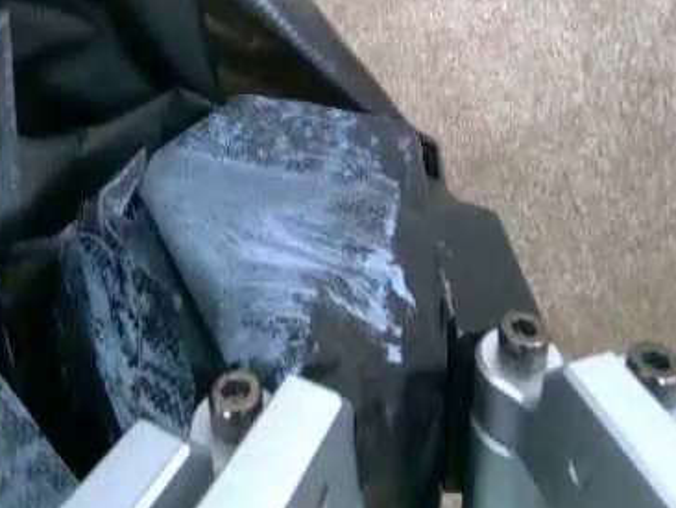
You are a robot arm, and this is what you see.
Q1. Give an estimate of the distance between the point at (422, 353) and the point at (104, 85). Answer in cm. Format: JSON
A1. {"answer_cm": 8.0}

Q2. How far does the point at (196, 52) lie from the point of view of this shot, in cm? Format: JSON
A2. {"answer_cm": 13.2}

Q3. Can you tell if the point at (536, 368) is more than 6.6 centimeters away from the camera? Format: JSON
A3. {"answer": true}

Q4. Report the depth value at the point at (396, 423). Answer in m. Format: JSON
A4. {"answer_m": 0.096}

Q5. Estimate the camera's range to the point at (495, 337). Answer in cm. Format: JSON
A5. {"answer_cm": 9.8}

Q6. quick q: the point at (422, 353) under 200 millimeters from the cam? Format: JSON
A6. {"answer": true}

